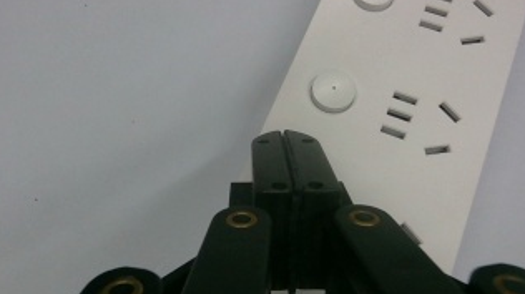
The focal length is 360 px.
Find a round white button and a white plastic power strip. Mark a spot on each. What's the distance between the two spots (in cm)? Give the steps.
Round white button: pixel (331, 85), depth ≈ 11.9 cm
White plastic power strip: pixel (392, 87), depth ≈ 11.9 cm
Difference in the image plane ≈ 2.0 cm
Depth difference = 11.9 − 11.9 = 0.0 cm
Straight-line distance = √(difference in the image plane² + depth difference²) = √(2.0² + 0.0²) = 2.0 cm
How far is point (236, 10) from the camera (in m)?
0.166
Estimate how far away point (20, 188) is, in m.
0.149
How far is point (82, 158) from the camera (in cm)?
15.1
